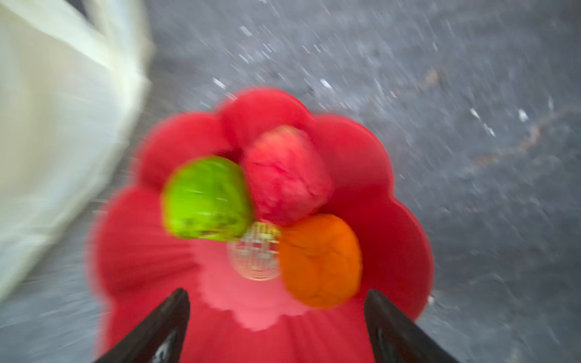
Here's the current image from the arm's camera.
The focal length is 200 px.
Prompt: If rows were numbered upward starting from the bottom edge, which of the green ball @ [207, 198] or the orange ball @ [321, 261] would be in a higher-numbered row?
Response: the green ball

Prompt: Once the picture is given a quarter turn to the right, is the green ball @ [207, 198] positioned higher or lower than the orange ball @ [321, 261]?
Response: higher

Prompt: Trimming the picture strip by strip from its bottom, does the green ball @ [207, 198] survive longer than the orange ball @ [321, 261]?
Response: yes

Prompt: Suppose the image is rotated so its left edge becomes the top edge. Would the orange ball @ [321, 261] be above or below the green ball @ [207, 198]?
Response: below

